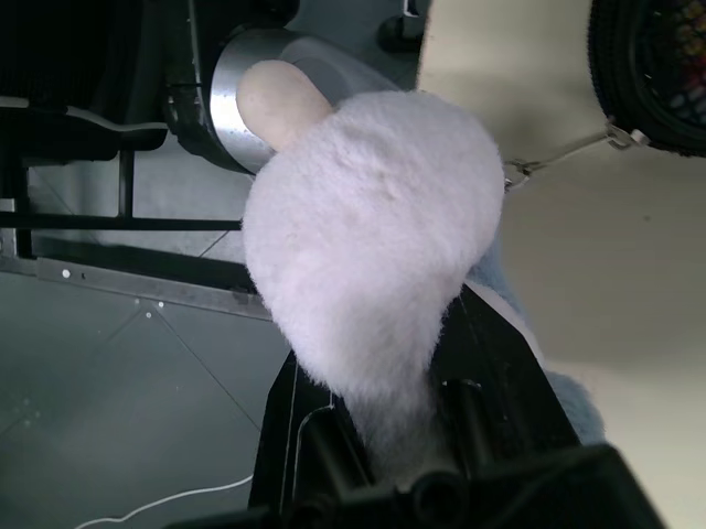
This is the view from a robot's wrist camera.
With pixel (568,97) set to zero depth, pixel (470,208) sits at -3.0 inches.
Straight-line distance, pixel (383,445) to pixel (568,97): 5.3 inches.
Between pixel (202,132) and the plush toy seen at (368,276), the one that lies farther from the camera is pixel (202,132).
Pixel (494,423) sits 2.3 inches from the camera.
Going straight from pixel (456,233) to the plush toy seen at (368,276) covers 0.6 inches.
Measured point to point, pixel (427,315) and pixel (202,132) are 9.8 inches apart.
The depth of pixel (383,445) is 2.5 inches.
